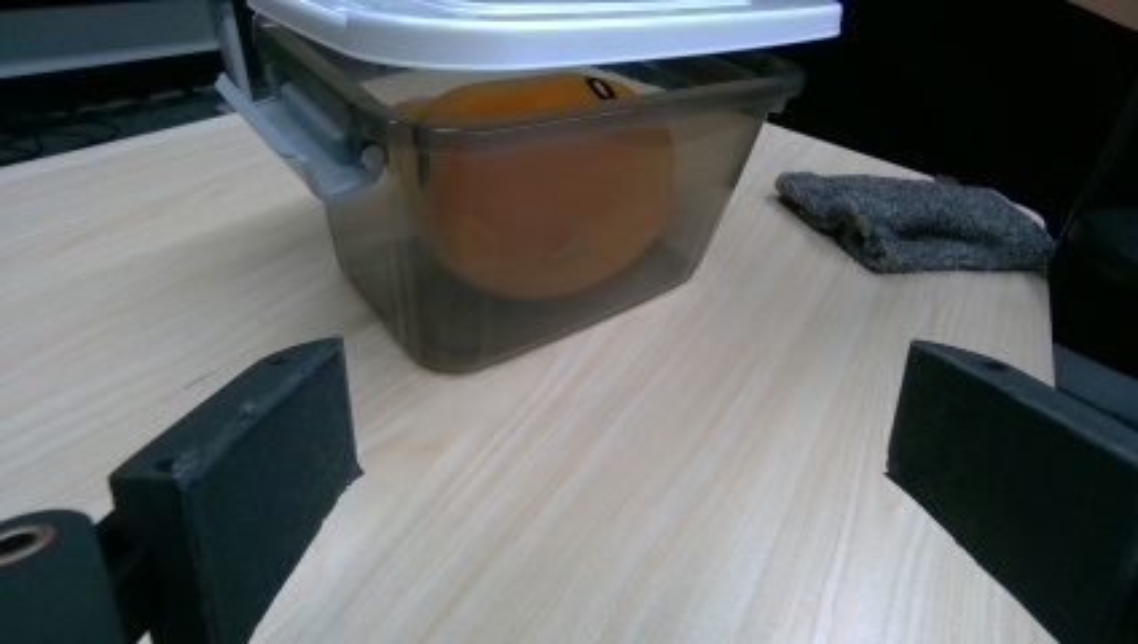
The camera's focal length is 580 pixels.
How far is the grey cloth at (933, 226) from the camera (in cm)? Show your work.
Real span ≈ 18.4 cm
Edge pixels: (807, 220), (1045, 232)
Span in the image = √((1045 - 807)² + (232 - 220)²) = 238 px
Distance = focal length × real span / span in the image = 580 × 18.4 / 238 = 44.8 cm
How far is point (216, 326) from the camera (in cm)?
28.2
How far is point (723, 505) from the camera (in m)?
0.24
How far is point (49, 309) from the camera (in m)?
0.28
